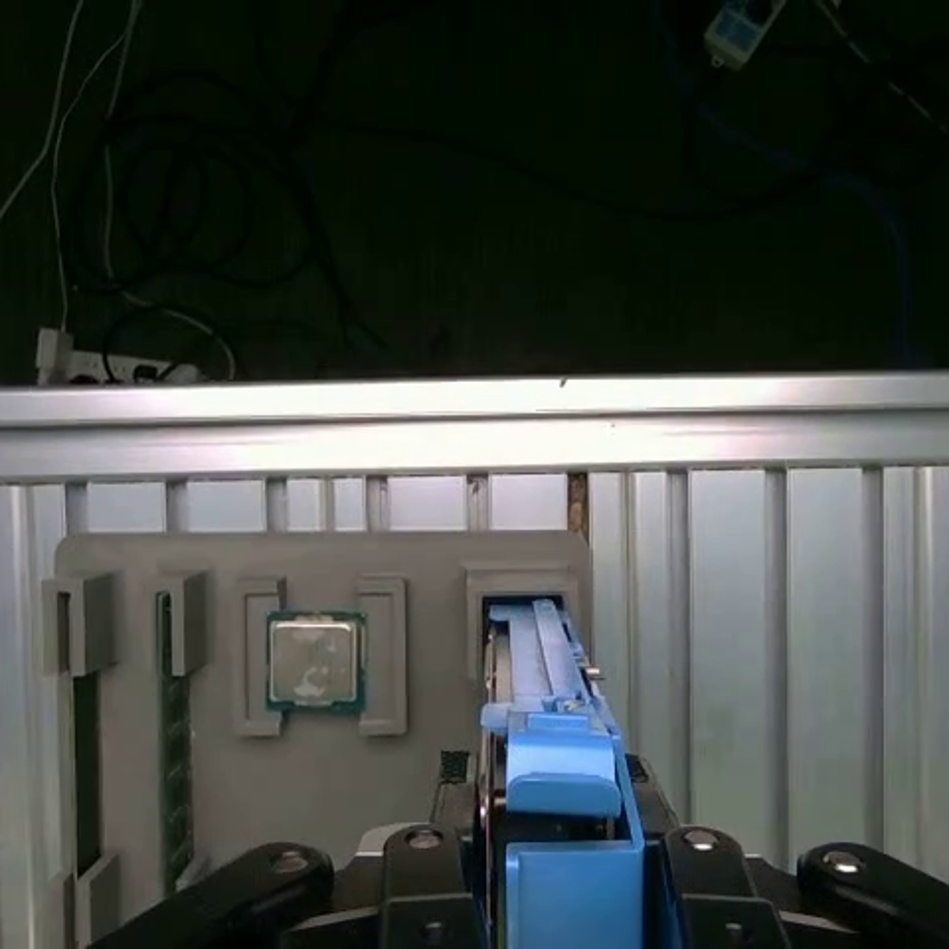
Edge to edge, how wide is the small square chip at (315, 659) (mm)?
36 millimetres
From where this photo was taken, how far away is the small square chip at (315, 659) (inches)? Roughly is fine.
11 inches
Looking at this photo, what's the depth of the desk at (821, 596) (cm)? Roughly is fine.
32 centimetres
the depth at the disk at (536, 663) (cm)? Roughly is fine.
19 centimetres
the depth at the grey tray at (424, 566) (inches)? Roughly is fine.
12 inches
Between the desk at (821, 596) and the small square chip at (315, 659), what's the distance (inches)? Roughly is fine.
8 inches
